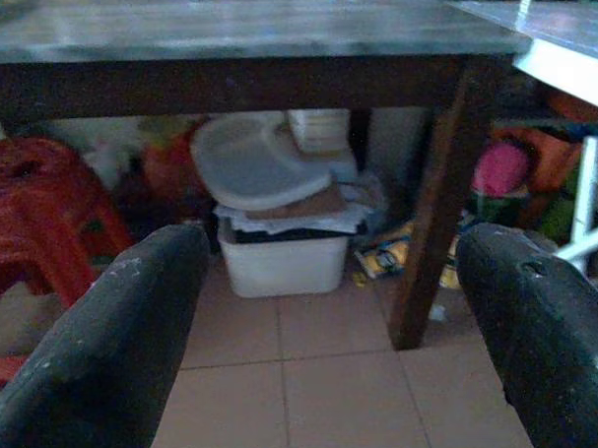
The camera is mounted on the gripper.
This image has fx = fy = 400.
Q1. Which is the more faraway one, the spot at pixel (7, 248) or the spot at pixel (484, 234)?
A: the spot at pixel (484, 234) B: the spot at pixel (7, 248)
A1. B

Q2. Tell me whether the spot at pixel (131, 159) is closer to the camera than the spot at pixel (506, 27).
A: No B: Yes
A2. A

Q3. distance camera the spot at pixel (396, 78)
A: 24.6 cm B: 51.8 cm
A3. B

